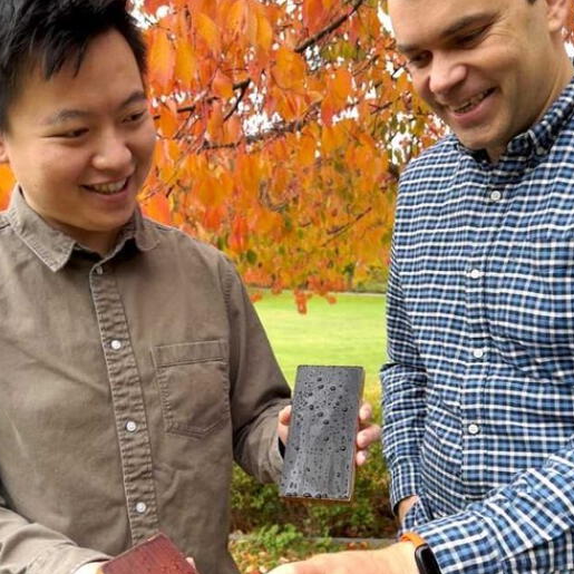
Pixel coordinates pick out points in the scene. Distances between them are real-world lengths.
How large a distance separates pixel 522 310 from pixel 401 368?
1.94 feet

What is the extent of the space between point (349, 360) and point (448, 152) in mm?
11502

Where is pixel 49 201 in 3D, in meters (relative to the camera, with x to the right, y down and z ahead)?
(-0.51, -0.19, 1.66)

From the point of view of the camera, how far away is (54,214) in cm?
170

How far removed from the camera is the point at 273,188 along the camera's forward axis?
4680mm

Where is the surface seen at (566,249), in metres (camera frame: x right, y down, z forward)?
(0.57, -0.08, 1.53)

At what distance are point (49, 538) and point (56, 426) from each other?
23 cm

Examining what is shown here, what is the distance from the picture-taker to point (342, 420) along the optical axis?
1.74 meters

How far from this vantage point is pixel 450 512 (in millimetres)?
1792

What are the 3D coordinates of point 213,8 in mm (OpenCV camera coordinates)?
(-285, -1080, 2955)

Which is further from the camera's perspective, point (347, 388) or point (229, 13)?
point (229, 13)

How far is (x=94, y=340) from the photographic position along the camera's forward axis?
1659 mm

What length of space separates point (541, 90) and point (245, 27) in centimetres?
122

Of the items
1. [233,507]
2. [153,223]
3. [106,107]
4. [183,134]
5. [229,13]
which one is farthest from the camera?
[233,507]

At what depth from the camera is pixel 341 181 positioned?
540cm

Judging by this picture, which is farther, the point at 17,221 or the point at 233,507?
the point at 233,507

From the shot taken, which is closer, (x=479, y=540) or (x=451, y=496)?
(x=479, y=540)

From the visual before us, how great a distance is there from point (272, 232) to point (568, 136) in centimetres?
344

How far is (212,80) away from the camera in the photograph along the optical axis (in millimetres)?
3149

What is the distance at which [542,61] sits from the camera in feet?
5.33

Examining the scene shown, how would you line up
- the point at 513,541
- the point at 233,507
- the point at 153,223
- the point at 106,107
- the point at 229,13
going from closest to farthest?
the point at 513,541, the point at 106,107, the point at 153,223, the point at 229,13, the point at 233,507

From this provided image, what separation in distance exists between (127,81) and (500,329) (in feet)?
3.17

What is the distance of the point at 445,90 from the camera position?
1.62m
